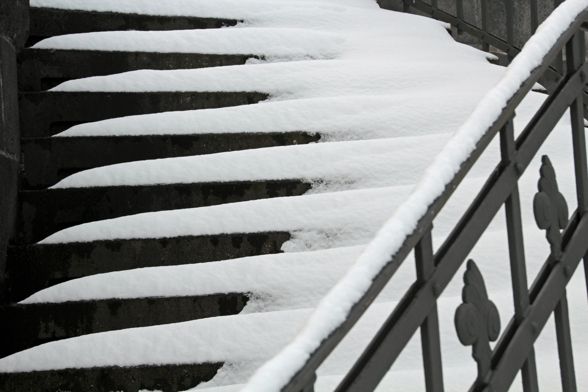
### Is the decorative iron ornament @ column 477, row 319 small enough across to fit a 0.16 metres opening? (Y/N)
Y

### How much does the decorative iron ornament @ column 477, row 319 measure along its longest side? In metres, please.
0.22 metres

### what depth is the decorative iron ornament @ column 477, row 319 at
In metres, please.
1.47 metres

